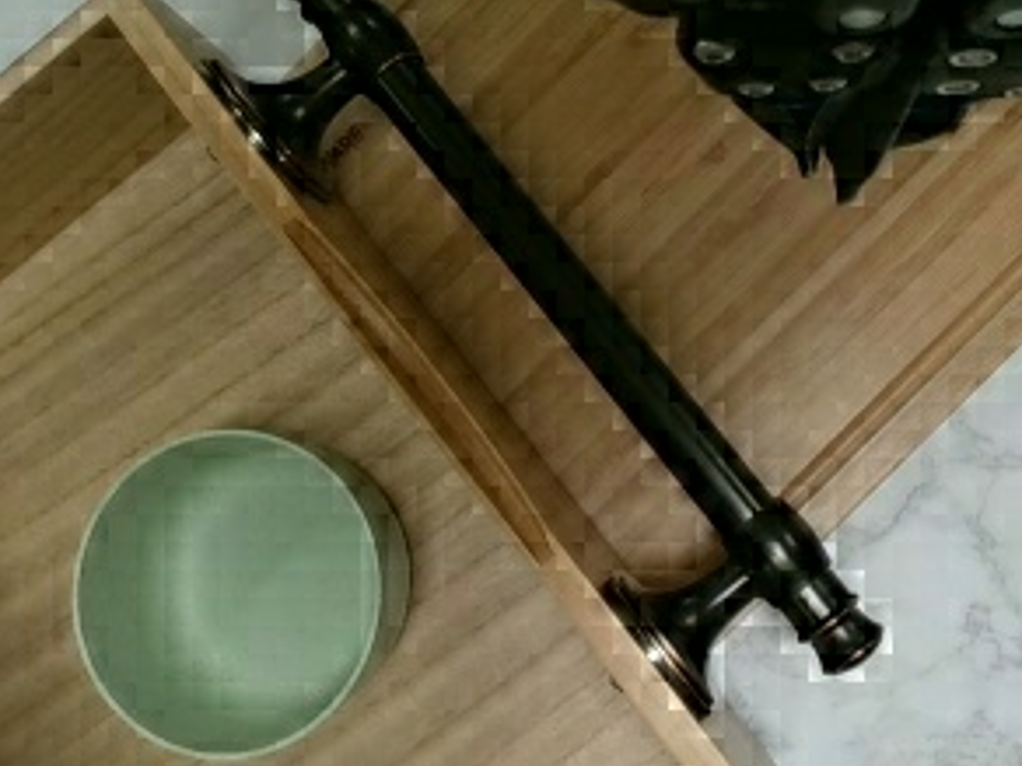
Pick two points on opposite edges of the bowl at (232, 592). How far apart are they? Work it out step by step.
True span ~ 11.5 cm
Opposite edges: (125, 476), (345, 696)
Apparent span = sqrt((345 - 125)**2 + (696 - 476)**2) = 311 px
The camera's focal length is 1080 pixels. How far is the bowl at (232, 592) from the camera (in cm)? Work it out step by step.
Depth = focal length * true span / apparent span = 1080 * 11.5 / 311 = 39.9 cm
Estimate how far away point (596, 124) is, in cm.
45.2
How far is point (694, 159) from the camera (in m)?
0.448
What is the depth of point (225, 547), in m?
0.425
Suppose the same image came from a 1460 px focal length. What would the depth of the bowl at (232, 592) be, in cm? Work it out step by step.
Depth = focal length * true span / apparent span = 1460 * 11.5 / 311 = 54.0 cm
